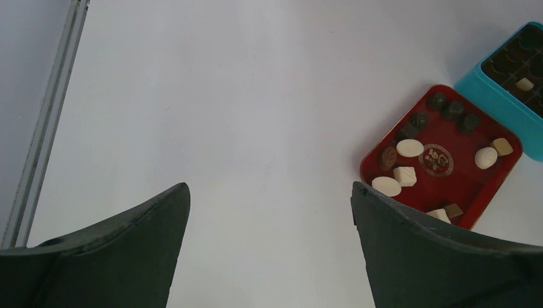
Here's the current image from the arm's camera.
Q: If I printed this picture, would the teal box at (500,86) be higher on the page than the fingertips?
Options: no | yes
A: yes
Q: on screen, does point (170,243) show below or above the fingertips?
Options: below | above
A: below
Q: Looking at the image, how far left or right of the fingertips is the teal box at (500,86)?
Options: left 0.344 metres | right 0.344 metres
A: right 0.344 metres
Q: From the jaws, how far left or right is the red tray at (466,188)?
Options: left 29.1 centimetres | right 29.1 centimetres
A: right 29.1 centimetres
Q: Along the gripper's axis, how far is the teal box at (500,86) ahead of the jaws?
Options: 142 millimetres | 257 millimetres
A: 257 millimetres
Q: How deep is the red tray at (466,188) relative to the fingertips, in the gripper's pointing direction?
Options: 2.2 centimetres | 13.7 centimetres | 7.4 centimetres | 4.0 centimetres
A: 13.7 centimetres
